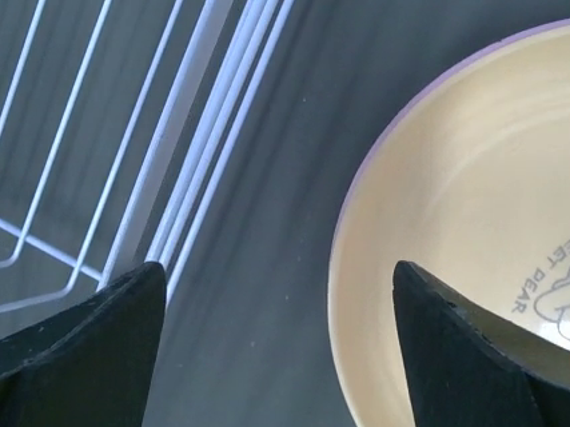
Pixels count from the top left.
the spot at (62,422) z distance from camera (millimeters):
83
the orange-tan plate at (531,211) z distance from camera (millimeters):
198
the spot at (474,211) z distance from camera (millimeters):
202
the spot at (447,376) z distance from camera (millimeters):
102
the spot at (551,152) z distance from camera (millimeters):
194
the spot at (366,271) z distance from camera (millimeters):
203
